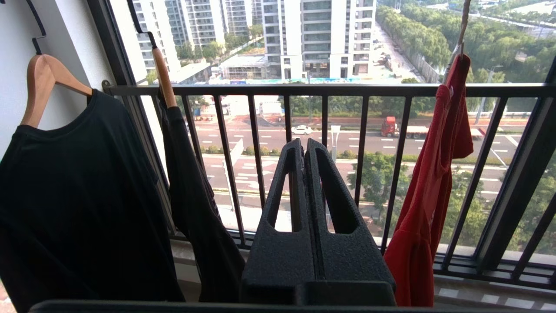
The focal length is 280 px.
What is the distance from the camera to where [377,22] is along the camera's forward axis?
0.982m

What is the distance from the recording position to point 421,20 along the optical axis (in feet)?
3.096

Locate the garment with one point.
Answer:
(428, 195)
